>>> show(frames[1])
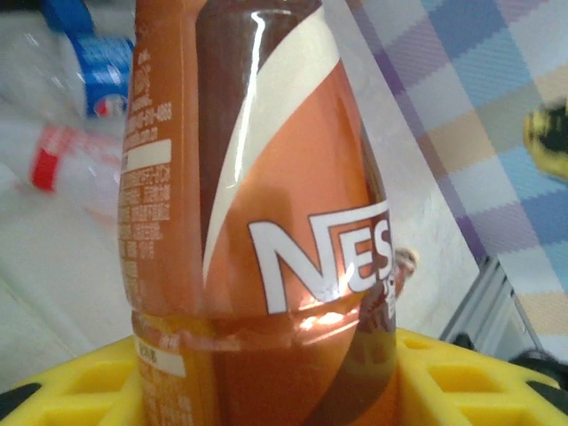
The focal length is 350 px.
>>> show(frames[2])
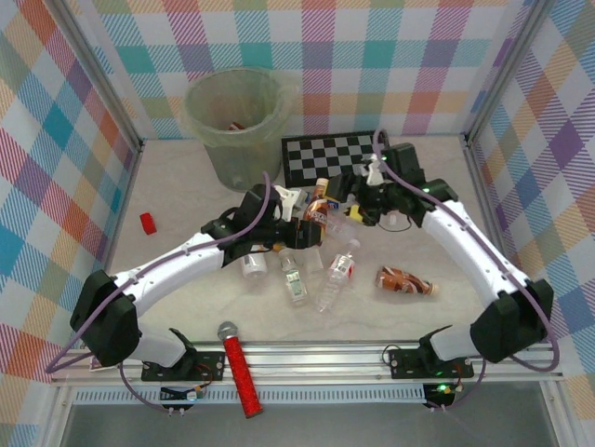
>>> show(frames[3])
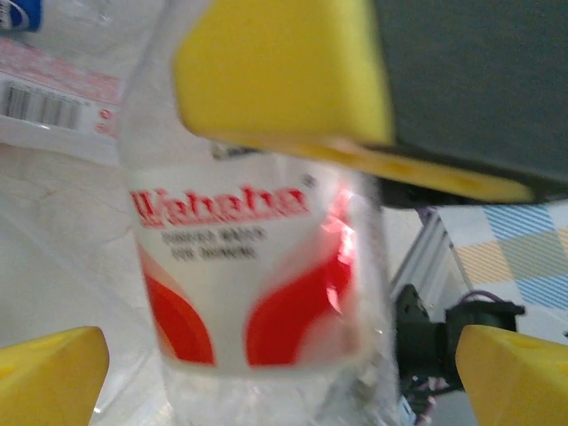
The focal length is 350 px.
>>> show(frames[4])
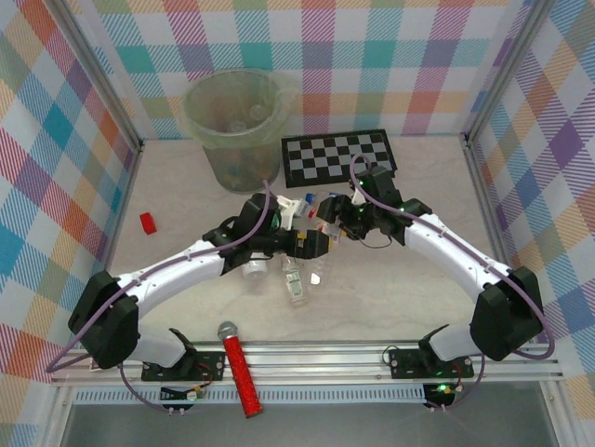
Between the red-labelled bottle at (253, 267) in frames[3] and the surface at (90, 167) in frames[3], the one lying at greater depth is the surface at (90, 167) in frames[3].
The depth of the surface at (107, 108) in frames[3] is 7.8 inches.
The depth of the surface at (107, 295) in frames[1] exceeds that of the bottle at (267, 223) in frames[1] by 7.5 inches.
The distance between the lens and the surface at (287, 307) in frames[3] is 3.1 inches.
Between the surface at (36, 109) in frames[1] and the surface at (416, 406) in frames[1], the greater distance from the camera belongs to the surface at (36, 109) in frames[1].
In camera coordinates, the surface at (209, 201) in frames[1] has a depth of 2.1 inches.
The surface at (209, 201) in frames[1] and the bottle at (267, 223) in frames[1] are 0.4 inches apart.
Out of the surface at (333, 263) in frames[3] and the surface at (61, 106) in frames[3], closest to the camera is the surface at (333, 263) in frames[3].
